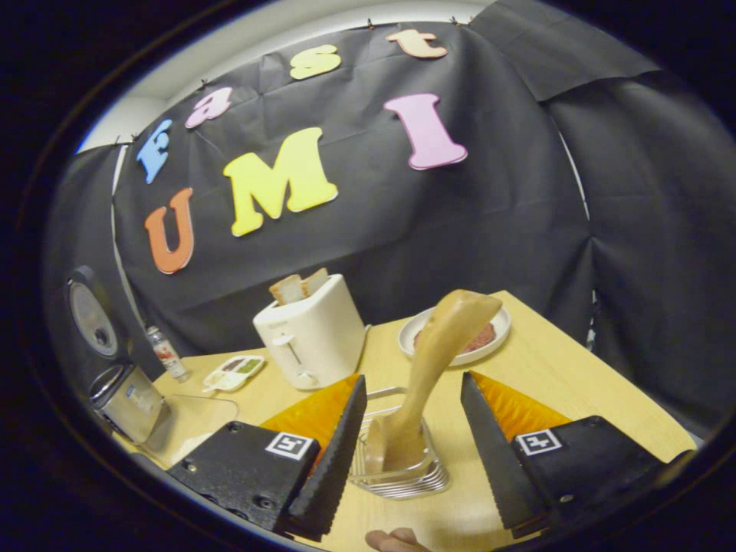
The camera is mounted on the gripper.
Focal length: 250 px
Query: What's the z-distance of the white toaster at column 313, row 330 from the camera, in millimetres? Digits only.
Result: 346
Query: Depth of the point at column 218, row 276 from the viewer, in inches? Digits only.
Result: 27
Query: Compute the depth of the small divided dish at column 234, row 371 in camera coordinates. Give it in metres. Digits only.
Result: 0.49
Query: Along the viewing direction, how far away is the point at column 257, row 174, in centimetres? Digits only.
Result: 65
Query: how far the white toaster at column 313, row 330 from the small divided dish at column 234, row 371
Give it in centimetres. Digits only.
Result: 33
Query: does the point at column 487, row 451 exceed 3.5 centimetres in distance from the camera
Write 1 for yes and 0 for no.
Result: 1
